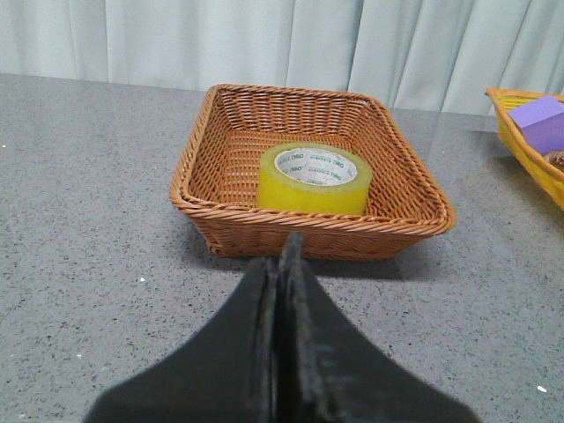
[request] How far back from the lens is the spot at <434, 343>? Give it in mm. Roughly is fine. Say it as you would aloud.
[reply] Three hundred twenty-five millimetres
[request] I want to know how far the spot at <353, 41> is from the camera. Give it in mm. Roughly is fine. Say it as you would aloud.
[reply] Seven hundred sixty-six millimetres
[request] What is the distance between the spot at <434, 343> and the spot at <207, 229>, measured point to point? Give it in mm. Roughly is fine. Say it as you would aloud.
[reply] One hundred ninety-four millimetres
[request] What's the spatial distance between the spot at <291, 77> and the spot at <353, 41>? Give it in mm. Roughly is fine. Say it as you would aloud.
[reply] One hundred twenty-five millimetres
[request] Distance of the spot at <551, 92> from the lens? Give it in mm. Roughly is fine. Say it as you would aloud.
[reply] Eight hundred forty-one millimetres
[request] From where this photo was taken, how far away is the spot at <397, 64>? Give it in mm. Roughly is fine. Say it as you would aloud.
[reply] Seven hundred eighty-nine millimetres
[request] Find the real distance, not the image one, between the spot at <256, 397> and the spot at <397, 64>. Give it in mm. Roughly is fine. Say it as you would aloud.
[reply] Eight hundred two millimetres
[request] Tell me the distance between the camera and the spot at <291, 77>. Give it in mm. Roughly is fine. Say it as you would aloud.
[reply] Seven hundred ninety-two millimetres
